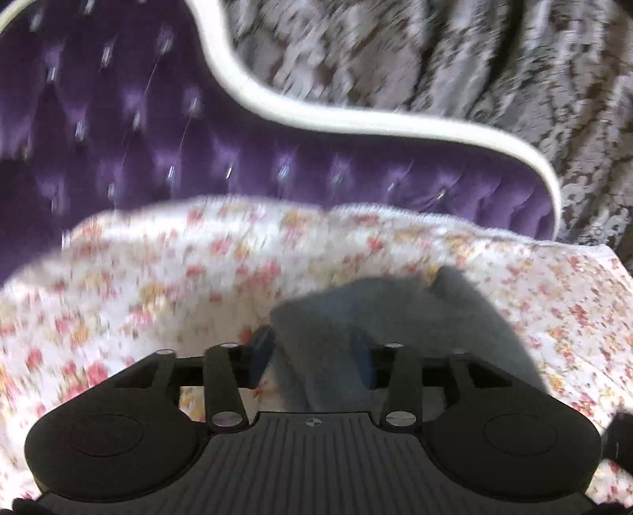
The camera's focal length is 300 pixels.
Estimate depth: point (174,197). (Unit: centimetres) ~44.0 centimetres.
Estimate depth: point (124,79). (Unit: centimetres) ~31.1 centimetres.
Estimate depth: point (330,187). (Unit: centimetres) ~48.4 centimetres.
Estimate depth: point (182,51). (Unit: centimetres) ~33.9 centimetres.
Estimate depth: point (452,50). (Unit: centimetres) ~36.3 centimetres.
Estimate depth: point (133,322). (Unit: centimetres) ~23.1 centimetres.
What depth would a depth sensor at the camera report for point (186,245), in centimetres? ~34.1 centimetres.
